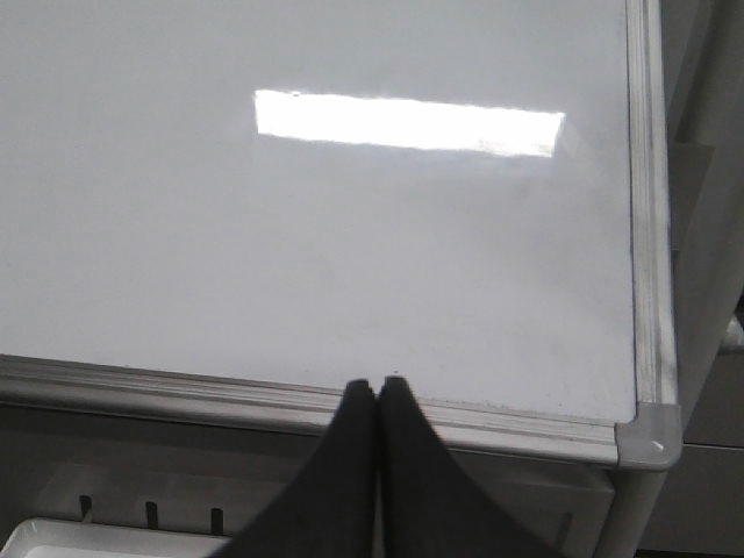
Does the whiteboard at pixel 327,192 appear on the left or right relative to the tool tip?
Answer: Left
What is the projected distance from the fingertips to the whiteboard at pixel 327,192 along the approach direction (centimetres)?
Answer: 19.3 cm
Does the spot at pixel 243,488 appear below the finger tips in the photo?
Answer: Yes
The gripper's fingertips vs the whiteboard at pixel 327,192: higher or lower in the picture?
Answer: Lower
